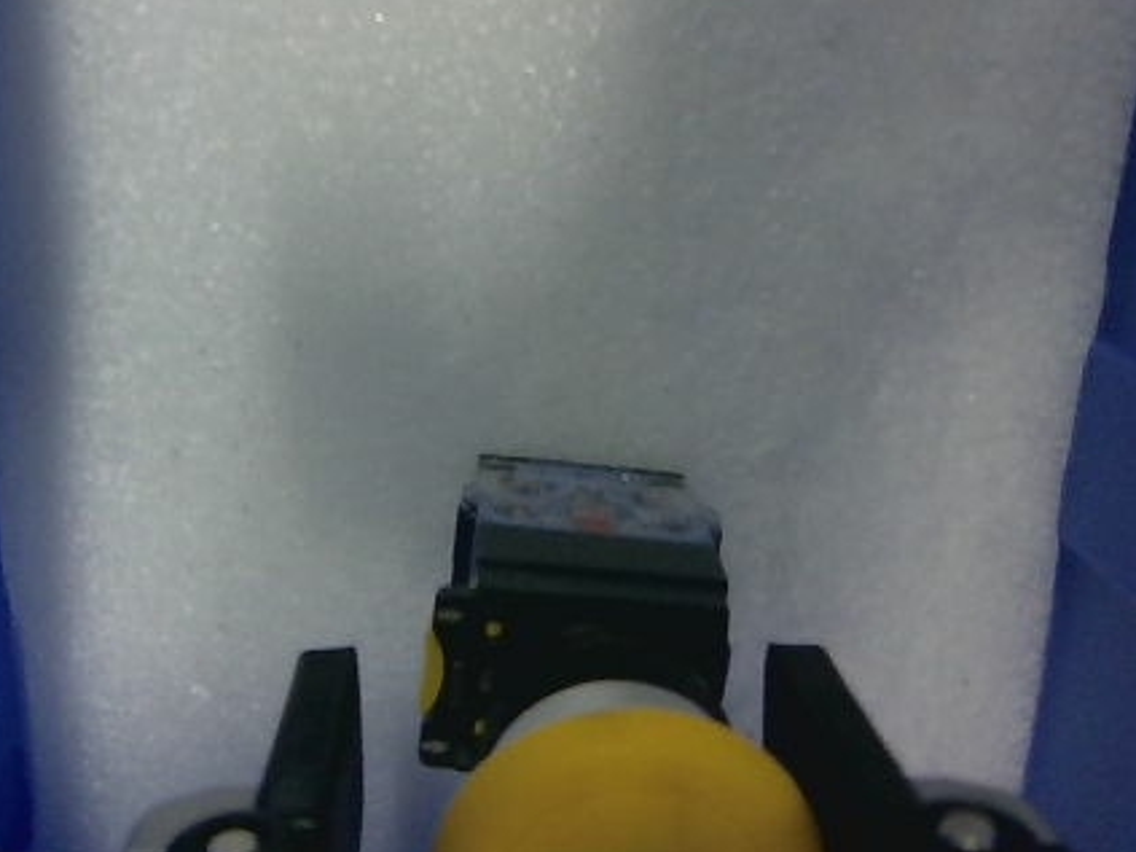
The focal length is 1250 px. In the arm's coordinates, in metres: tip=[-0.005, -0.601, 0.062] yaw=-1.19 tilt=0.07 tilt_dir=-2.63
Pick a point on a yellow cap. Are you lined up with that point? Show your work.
Yellow cap: pixel (629, 818)
Going straight down, the gripper lands at: (540, 600)
Error right in the image: about 0.003 m
Error up in the image: about 0.014 m, after correcting for the viewing angle (in raw pixels, the point is below the landing spot)
Image right, in the arm's axes = (cos(yaw), sin(yaw)) = (cos(-1.19), sin(-1.19)) = (0.372, -0.928)
Image up, in the arm's axes = (-sin(yaw), cos(yaw)) = (0.928, 0.372)
Move = error right * image right + error up * image up = 0.003 * (0.372, -0.928) + 0.014 * (0.928, 0.372) = (0.014, 0.002) m
Goal = tip + move = (-0.005, -0.601) + (0.014, 0.002) = (0.009, -0.599) m
Length of the move = sqrt(0.014^2 + 0.002^2) = 0.014 m
Lined up (within 0.02 m)? 0.014 < 0.02, so yes
